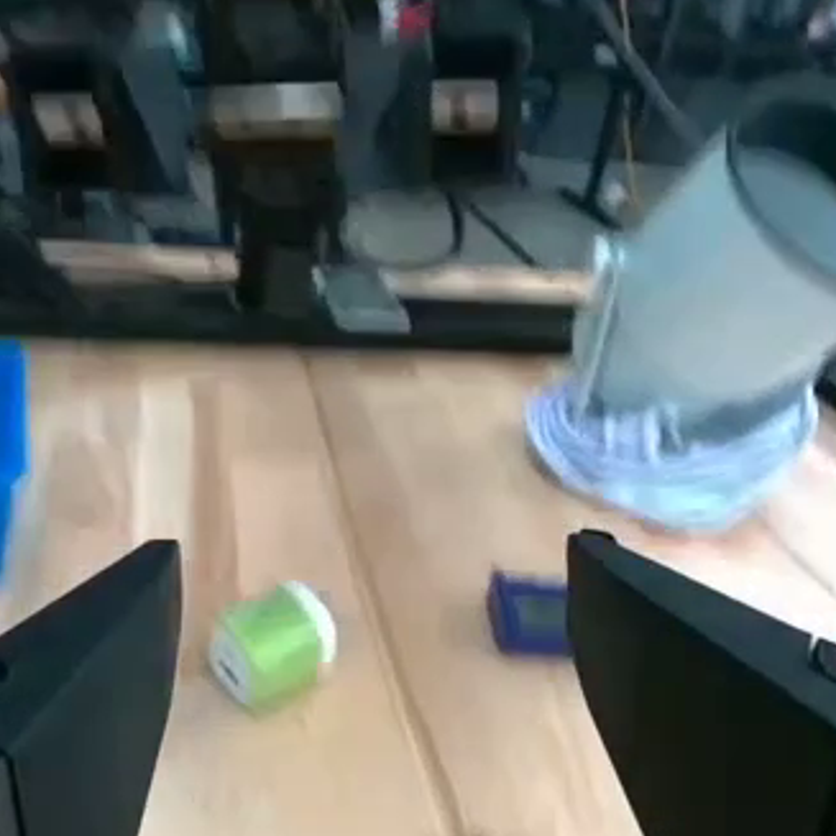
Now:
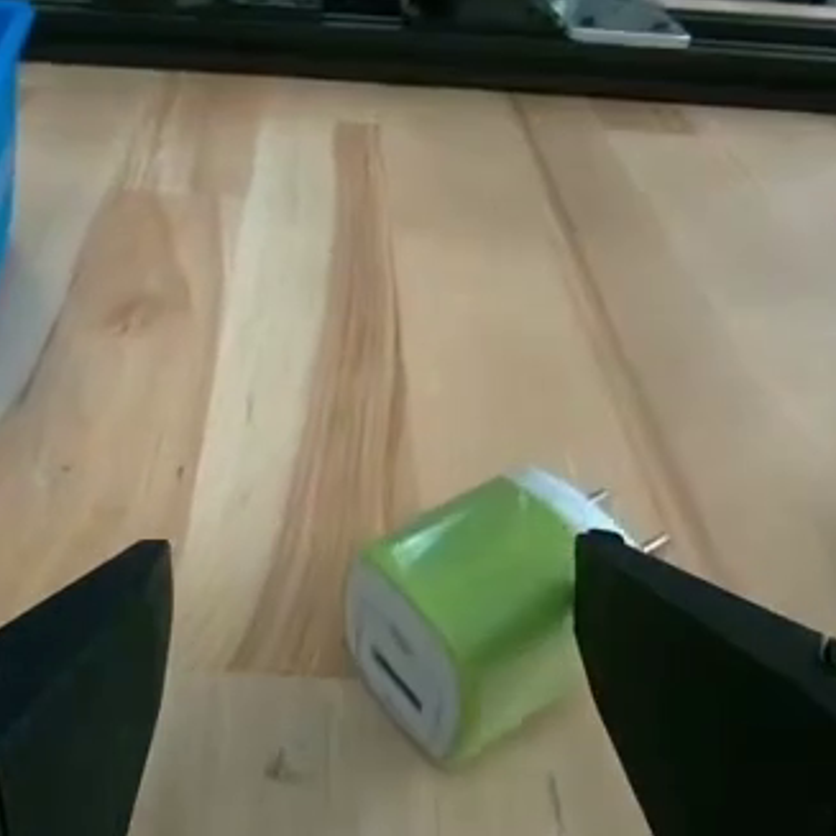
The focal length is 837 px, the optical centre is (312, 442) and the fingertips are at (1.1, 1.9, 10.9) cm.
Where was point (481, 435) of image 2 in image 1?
[273, 570]
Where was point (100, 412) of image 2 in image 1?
[72, 572]
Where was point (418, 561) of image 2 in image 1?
[237, 621]
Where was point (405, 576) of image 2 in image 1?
[232, 626]
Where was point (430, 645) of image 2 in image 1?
[244, 659]
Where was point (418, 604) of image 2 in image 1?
[239, 640]
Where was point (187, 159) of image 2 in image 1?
[100, 416]
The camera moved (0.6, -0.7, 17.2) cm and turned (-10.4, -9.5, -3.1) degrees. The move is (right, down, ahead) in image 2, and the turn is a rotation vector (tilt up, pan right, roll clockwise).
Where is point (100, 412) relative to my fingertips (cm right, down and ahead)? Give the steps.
In image 1: (72, 572)
Lens distortion: small
Corrected for the turn = (72, 572) rotated by (10.4, 9.5, 3.1) degrees = (216, 408)
Parallax in x = 216 - 100 = 116 px
Pixels from centre = 216 - 312 = -96 px
Depth = (focal length · move right - pixels from centre · move ahead) / parallax = (837 · 0.6 - (-96) · 17.2) / 116 = (502.2 - (-1651.2)) / 116 = 2153.4 / 116 = 18.6 cm
Right of the camera = (x - centre x) · depth / focal length = (100 - 312) · 18.6 / 837 = -4.7 cm
Down from the camera = (y - centre y) · depth / focal length = (412 - 442) · 18.6 / 837 = -0.7 cm
From the fingertips = (right, down, depth) - fingertips = (-4.7, -0.7, 18.6) - (1.1, 1.9, 10.9) = (-5.8, -2.6, 7.7) cm
Between the fingers? no
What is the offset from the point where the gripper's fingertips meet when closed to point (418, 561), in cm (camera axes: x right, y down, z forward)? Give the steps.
In image 1: (237, 621)
Lens distortion: small
Corrected for the turn = (237, 621) rotated by (10.4, 9.5, 3.1) degrees = (371, 466)
Parallax in y = 466 - 561 = -95 px
Pixels from centre = 466 - 442 = 24 px
Depth = (focal length · move down - pixels from centre · move ahead) / parallax = (837 · (-0.7) - 24 · 17.2) / (-95) = (-585.9 - 412.8) / (-95) = -998.7 / (-95) = 10.5 cm
Right of the camera = (x - centre x) · depth / focal length = (418 - 312) · 10.5 / 837 = 1.3 cm
Down from the camera = (y - centre y) · depth / focal length = (561 - 442) · 10.5 / 837 = 1.5 cm
From the fingertips = (right, down, depth) - fingertips = (1.3, 1.5, 10.5) - (1.1, 1.9, 10.9) = (0.2, -0.4, -0.4) cm
Between the fingers? yes
